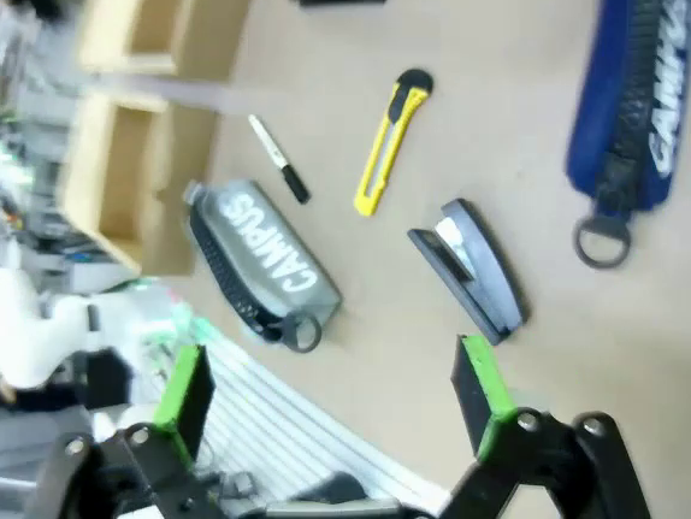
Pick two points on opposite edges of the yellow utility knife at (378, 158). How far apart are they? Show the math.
Real size ≈ 14.6 cm
Edges: (356, 207), (421, 70)
Apparent size = sqrt((421 - 356)^2 + (207 - 70)^2) = 152 px
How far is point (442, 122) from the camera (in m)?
0.370
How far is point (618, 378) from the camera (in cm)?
25.9
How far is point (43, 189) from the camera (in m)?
2.025
